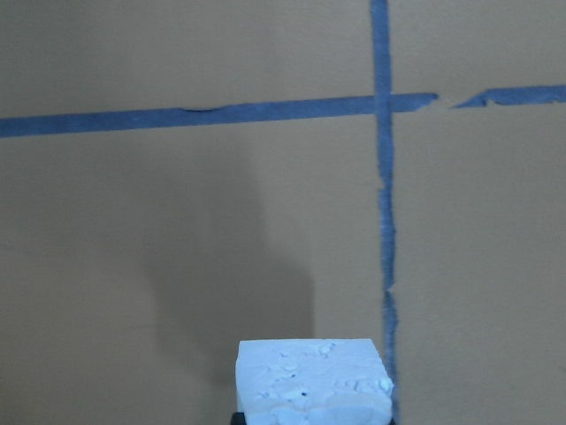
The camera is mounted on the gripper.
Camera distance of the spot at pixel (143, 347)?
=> about 0.24m
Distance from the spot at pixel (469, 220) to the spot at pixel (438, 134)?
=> about 0.05m
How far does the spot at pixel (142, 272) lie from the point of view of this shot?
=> about 0.24m
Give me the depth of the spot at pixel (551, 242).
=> about 0.25m
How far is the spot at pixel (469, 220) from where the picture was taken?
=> about 0.24m
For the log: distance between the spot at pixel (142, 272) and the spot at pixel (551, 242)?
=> about 0.24m
